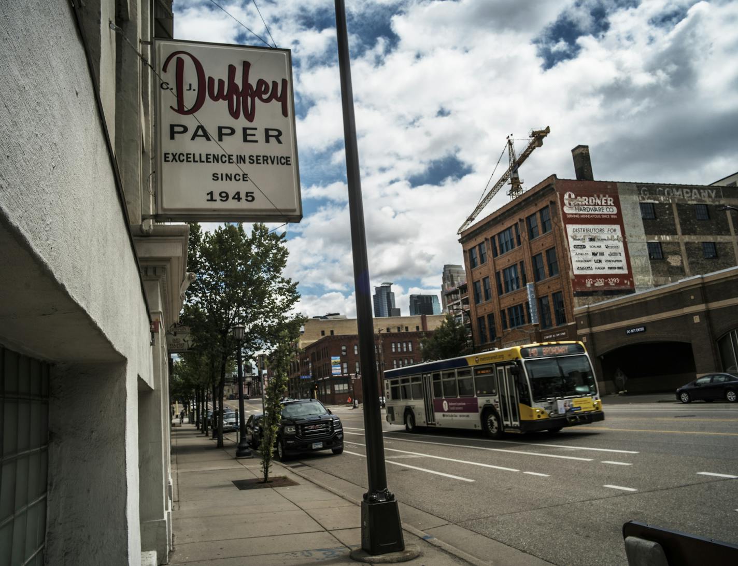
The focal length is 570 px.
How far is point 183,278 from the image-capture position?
8.86 meters

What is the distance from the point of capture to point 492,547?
6820 mm

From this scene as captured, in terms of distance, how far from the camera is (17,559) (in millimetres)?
2453

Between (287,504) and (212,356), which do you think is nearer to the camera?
(287,504)

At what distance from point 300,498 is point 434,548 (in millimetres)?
4496

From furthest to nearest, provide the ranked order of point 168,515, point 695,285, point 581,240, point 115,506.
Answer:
point 581,240 > point 695,285 > point 168,515 > point 115,506

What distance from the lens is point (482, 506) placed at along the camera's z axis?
912 centimetres

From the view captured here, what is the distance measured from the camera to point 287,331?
84.9 feet

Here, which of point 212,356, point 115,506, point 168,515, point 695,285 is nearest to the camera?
point 115,506

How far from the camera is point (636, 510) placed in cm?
783

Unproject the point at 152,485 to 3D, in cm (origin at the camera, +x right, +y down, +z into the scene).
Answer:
(-250, 234, 654)

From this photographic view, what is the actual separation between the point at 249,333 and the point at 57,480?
22841 mm

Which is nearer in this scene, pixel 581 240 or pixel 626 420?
pixel 626 420

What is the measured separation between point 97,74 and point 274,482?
1167 cm

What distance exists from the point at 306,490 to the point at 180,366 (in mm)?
42998

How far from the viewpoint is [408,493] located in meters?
10.8

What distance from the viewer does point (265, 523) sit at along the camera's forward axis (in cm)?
840

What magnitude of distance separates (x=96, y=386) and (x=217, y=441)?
25825 mm

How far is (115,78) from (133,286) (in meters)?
3.56

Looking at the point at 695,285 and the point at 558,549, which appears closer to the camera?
the point at 558,549

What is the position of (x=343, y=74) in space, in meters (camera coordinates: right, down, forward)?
(-0.34, -2.81, 7.65)

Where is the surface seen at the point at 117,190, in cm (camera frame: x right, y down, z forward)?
(-123, -45, 279)

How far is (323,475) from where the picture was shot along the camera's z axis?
48.2 ft
